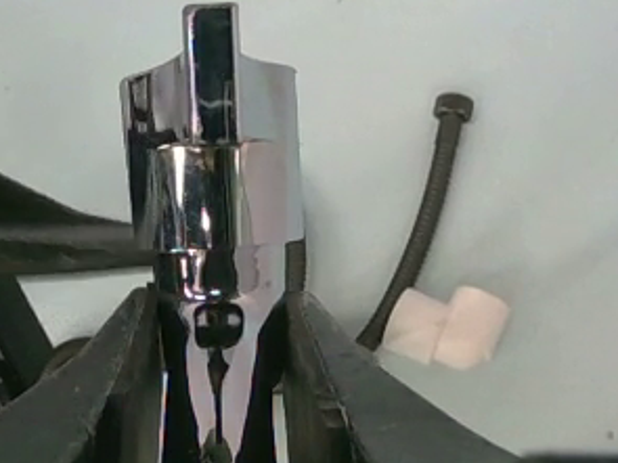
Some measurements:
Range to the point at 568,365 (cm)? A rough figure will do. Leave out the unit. 48
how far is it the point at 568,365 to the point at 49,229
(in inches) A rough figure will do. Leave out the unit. 15
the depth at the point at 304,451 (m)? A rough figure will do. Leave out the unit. 0.11
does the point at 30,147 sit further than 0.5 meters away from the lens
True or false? True.
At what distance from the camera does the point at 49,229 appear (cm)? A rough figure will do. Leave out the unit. 15
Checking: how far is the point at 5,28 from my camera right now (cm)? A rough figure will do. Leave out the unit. 63
